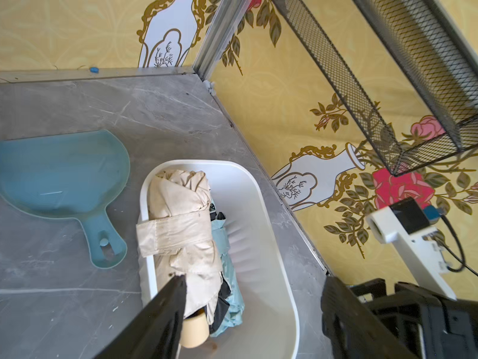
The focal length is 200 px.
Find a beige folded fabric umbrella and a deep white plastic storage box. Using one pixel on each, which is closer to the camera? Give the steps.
Beige folded fabric umbrella: pixel (180, 223), depth ≈ 19.8 cm
Deep white plastic storage box: pixel (252, 249), depth ≈ 31.4 cm
Compare the depths: 19.8 < 31.4
Closer to the camera: beige folded fabric umbrella
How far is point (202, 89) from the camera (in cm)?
52.5
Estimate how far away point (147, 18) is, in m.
0.382
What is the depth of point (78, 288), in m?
0.244
